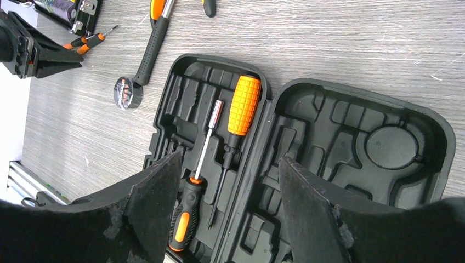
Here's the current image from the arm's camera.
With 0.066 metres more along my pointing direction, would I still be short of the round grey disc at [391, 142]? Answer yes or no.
No.
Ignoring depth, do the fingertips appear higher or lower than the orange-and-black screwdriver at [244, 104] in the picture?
Lower.
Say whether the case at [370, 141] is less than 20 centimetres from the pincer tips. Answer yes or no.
Yes.
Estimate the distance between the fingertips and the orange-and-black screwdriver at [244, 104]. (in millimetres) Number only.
109
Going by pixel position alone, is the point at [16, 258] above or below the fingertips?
Below.
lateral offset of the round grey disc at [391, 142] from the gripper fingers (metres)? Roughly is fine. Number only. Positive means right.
0.13
